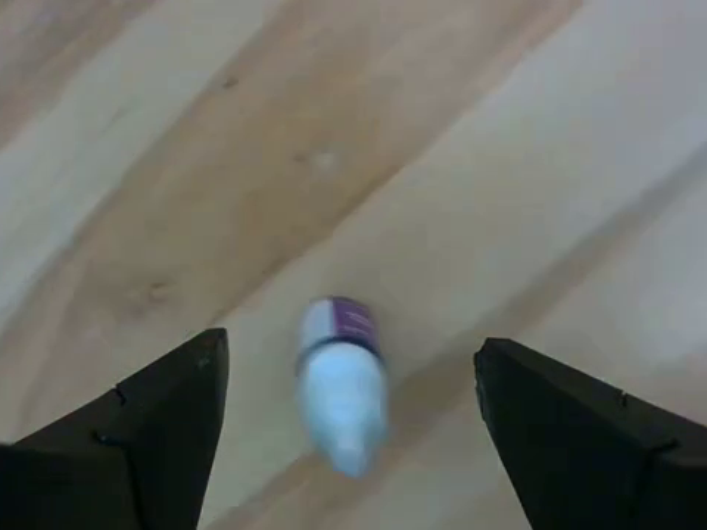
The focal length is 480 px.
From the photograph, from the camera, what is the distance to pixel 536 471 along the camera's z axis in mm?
87

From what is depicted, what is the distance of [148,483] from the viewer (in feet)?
0.196

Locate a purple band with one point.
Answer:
(354, 320)

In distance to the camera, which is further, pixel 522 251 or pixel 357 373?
pixel 522 251

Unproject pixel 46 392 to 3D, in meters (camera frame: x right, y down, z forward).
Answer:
(-0.086, 0.036, 0.125)

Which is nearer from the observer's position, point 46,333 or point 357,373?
point 357,373

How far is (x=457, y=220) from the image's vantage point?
11.7cm

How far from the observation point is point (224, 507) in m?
0.142

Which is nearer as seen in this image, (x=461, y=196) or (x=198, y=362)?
(x=198, y=362)

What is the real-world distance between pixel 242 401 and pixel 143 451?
7.3cm

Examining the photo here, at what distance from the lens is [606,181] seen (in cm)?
11.7

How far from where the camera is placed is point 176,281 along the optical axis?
11.7 centimetres

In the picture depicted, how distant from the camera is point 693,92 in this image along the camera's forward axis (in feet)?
0.366

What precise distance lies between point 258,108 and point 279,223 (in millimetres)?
27

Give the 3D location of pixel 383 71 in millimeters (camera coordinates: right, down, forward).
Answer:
(6, -42, 105)

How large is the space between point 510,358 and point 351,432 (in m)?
0.034

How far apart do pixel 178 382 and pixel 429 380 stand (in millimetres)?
77

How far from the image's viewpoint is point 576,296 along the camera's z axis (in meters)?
0.126
